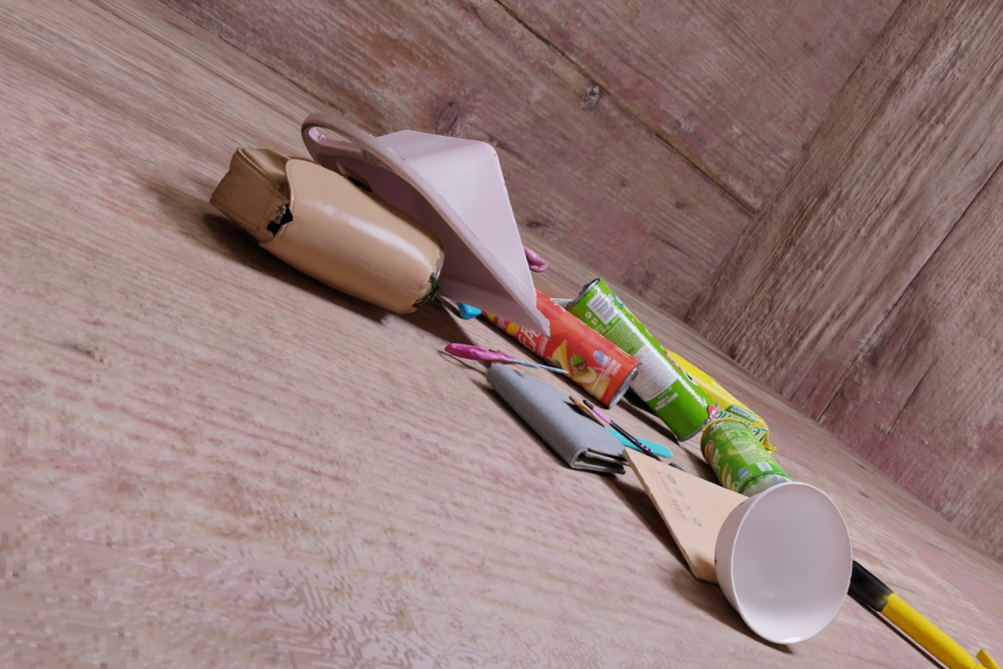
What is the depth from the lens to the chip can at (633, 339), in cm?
111.7
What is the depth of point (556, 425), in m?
0.775
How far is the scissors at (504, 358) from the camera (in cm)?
84.5
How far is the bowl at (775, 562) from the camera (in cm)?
66.4
